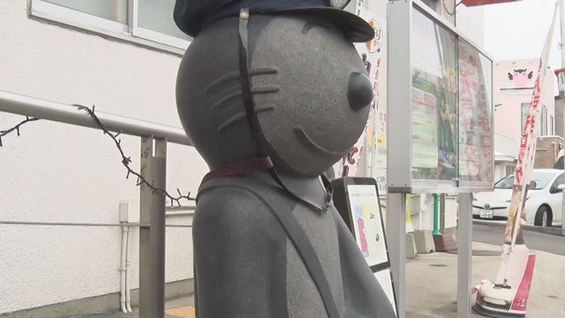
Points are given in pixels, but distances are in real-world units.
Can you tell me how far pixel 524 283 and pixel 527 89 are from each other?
29.0m

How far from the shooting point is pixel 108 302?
438 cm

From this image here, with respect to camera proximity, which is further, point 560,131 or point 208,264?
point 560,131

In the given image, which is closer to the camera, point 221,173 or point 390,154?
point 221,173

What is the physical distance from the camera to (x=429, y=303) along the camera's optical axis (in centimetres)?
622

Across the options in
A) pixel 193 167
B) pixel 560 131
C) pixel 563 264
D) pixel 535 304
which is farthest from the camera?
pixel 560 131

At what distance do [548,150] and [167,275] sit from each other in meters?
29.2

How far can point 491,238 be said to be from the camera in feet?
41.4

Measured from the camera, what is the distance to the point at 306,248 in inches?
66.9

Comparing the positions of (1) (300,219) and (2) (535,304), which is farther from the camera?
(2) (535,304)

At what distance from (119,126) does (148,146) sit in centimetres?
20

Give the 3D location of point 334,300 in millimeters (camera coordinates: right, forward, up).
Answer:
(149, 1744, -403)

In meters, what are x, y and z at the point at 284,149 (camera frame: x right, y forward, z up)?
(0.01, 1.73, 0.03)

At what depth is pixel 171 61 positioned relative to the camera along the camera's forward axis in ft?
16.4

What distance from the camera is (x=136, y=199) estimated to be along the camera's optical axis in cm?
459

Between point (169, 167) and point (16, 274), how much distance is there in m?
1.53

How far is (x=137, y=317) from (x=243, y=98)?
2.91m

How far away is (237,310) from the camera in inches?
61.5

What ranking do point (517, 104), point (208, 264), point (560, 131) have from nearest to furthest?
point (208, 264)
point (517, 104)
point (560, 131)

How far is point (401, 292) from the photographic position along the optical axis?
3.89 metres

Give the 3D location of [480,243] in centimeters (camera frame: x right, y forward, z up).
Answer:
(373, 1145, -159)

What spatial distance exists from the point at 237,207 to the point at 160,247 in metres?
0.96

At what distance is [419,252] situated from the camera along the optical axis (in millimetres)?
9685
